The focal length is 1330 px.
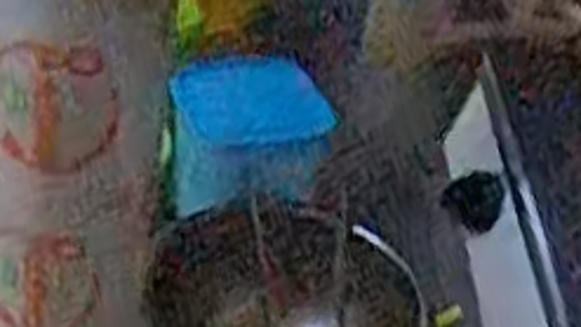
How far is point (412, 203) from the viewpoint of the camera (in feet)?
2.995

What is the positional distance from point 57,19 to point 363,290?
34.6 cm

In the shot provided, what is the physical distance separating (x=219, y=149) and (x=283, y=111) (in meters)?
0.064

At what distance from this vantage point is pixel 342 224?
2.818ft

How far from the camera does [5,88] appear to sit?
636 mm

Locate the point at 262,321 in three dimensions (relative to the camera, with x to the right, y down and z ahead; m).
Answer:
(-0.018, 0.099, 0.841)

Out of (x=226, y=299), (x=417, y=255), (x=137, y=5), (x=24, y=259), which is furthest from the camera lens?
(x=417, y=255)

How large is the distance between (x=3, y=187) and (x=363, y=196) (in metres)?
0.276

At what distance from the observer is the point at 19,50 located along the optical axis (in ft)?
2.001

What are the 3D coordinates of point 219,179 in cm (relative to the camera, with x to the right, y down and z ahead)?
(-4.3, 1.0, 81.8)

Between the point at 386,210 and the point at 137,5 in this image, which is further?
the point at 386,210

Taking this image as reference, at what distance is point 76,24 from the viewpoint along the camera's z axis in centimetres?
60.9

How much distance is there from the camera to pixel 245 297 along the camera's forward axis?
834 millimetres

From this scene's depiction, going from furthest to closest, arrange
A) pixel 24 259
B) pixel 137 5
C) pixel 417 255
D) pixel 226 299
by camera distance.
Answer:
1. pixel 417 255
2. pixel 226 299
3. pixel 24 259
4. pixel 137 5

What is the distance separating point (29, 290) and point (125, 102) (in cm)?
11.8

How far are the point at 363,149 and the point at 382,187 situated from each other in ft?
0.093

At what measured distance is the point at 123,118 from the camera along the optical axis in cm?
70.4

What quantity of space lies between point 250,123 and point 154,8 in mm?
195

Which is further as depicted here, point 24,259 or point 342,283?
point 342,283

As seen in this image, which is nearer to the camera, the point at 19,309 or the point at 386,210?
the point at 19,309

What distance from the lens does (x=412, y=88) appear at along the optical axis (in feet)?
3.035

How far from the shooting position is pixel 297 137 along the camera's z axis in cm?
85.9

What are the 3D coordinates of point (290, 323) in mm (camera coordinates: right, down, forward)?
(0, 99, 828)
